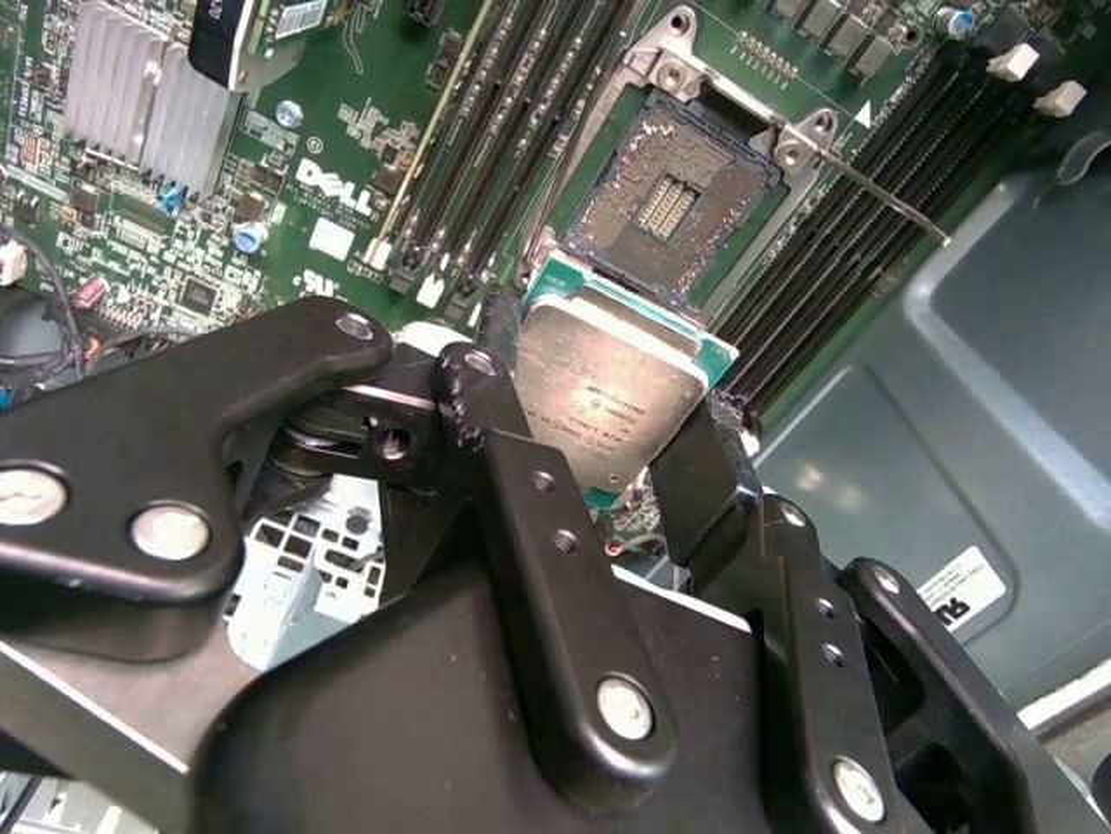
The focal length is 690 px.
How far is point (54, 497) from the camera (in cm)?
6.0
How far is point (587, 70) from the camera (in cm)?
20.8
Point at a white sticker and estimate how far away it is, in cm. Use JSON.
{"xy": [966, 586], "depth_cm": 17.8}
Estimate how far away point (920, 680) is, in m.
0.101
